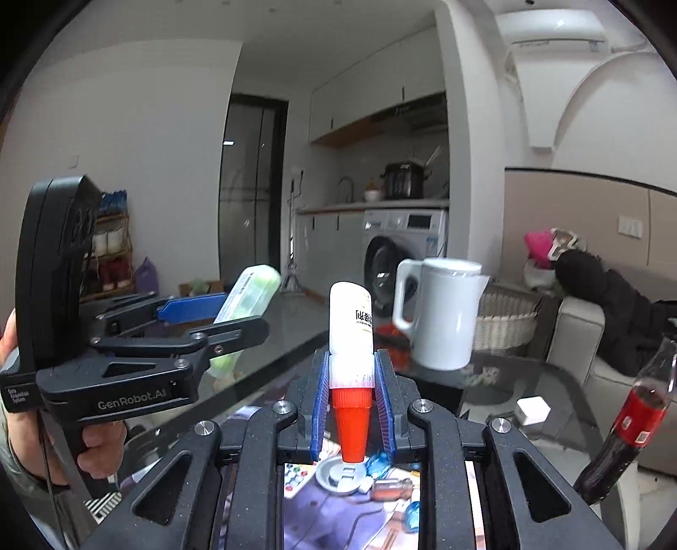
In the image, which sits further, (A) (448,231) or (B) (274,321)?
(B) (274,321)

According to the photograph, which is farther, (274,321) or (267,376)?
(274,321)

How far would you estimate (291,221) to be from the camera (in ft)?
8.555

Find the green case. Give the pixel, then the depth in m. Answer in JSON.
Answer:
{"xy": [254, 292], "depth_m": 0.166}

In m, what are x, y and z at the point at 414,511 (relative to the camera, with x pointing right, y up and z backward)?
(0.067, -0.231, -0.197)

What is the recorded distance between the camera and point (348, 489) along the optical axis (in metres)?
0.226

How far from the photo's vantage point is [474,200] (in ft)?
3.721

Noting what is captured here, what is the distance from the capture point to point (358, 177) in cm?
250.7

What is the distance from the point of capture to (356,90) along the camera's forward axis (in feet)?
5.933

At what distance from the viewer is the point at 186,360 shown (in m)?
0.092

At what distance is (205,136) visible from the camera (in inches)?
54.77

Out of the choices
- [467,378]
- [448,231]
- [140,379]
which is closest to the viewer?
[140,379]

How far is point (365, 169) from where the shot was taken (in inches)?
95.01

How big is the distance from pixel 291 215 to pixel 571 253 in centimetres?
246.6

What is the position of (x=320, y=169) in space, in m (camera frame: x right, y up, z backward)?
(-0.341, 1.387, -2.655)

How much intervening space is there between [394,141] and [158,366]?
2.495m

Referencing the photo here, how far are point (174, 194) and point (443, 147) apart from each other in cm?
201.6

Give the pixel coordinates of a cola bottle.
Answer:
(631,423)

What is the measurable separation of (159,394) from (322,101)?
2981mm

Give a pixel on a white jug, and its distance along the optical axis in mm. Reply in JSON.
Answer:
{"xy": [444, 313], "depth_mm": 505}
